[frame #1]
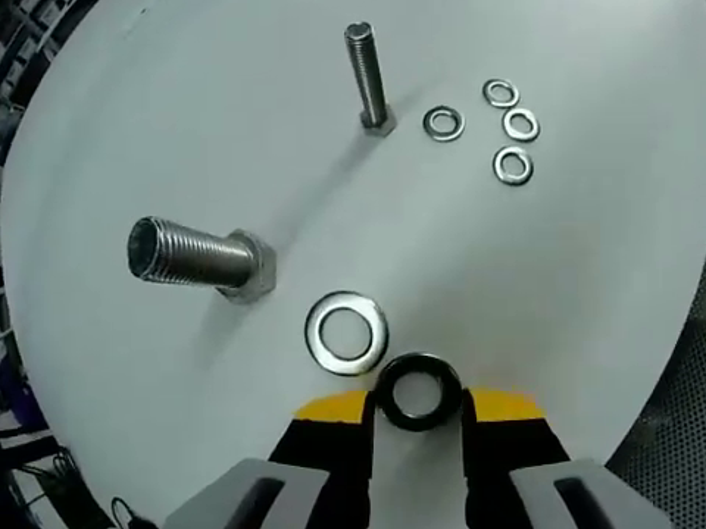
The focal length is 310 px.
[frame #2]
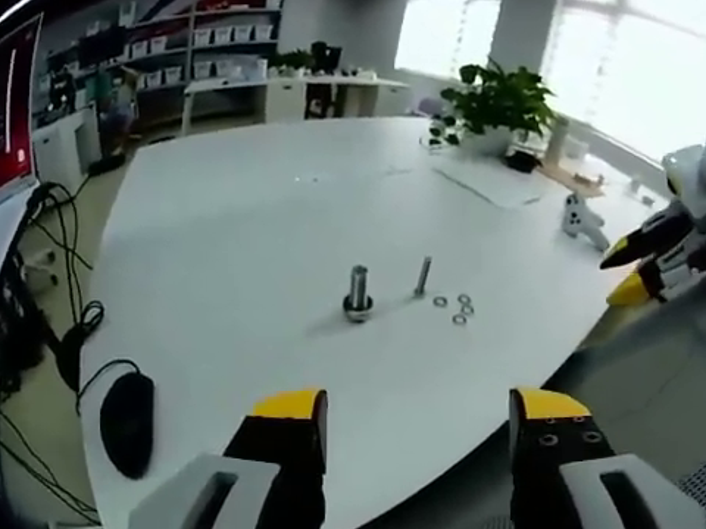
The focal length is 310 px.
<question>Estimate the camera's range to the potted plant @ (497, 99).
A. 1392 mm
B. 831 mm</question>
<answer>B</answer>
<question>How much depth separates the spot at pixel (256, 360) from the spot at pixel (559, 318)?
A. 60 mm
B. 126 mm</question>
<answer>A</answer>
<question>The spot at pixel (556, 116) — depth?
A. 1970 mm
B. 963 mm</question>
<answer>B</answer>
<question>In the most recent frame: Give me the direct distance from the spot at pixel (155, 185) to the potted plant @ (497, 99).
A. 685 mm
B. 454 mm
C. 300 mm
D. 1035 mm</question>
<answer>D</answer>
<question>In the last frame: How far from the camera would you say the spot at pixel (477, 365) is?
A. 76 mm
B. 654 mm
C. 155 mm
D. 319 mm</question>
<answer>D</answer>
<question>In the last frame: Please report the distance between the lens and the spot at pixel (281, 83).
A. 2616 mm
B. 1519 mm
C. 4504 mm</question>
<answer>A</answer>
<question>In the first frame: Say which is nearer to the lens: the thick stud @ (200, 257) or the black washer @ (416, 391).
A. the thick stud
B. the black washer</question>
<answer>A</answer>
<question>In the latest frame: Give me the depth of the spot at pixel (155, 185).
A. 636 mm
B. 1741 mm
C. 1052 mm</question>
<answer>A</answer>
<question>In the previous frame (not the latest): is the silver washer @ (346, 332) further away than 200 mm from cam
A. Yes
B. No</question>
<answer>B</answer>
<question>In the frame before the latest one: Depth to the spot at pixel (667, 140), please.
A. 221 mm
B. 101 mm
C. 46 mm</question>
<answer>B</answer>
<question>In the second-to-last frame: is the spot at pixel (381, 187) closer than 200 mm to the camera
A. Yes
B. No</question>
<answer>A</answer>
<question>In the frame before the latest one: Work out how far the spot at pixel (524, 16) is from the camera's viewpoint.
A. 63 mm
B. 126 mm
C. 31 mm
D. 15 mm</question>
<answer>B</answer>
